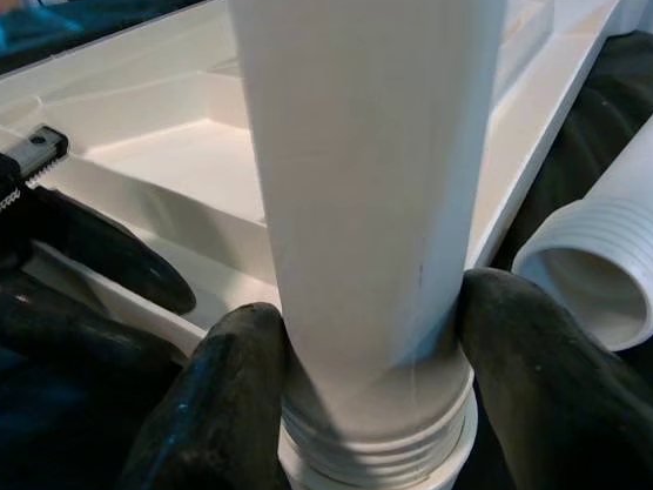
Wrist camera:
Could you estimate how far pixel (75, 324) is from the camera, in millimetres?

133mm.

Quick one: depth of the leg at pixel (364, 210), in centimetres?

6.9cm.

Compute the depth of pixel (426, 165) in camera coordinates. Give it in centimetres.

6.5cm.

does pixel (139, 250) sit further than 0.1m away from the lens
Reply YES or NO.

YES.

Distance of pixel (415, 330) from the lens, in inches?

3.2in.

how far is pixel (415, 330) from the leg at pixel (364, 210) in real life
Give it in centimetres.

2.5cm.

